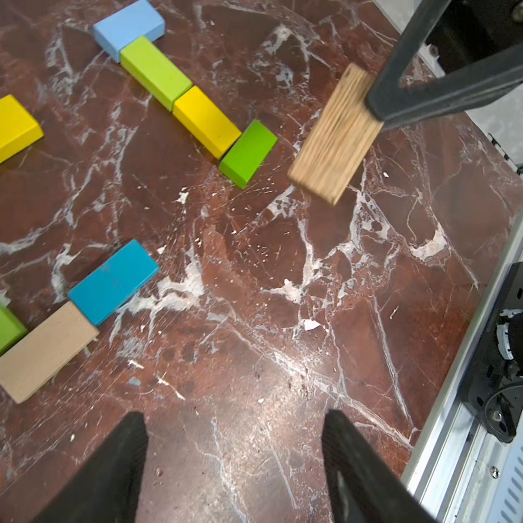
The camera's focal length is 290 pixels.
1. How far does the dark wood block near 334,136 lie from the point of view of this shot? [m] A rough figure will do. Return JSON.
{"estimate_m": 0.15}
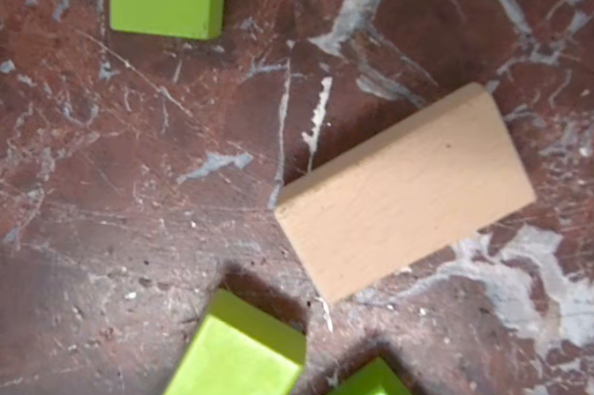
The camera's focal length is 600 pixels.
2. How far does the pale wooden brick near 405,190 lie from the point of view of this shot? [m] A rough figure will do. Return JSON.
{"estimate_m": 0.15}
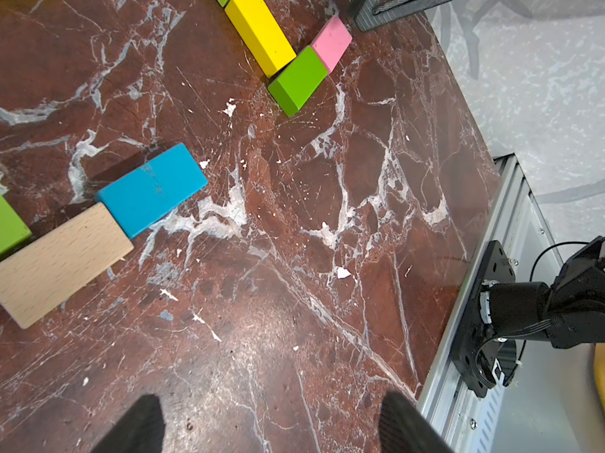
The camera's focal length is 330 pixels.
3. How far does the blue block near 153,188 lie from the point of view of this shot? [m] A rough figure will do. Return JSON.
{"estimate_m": 0.19}
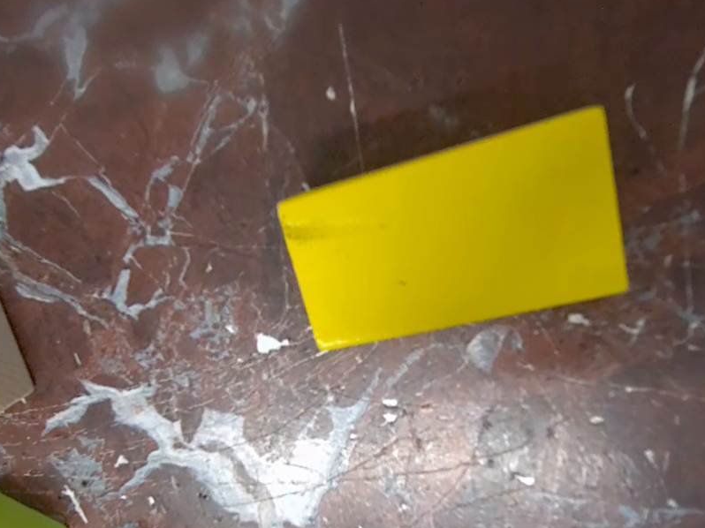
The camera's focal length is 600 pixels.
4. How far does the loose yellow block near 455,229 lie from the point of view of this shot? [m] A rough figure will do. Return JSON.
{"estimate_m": 0.11}
